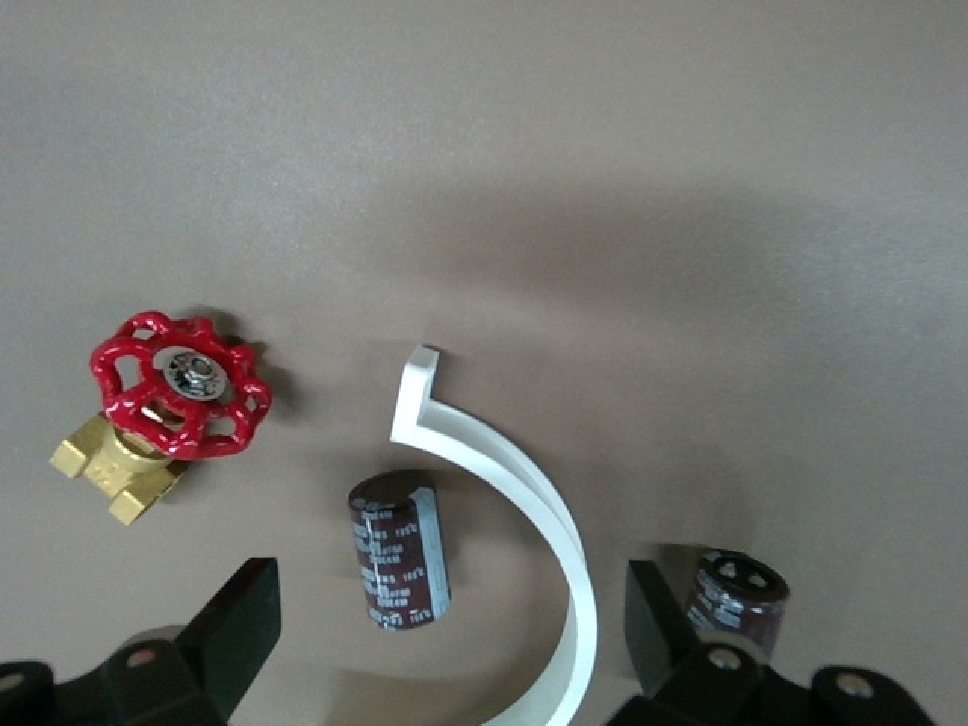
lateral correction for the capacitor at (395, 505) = left
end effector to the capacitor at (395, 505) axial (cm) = 2.4
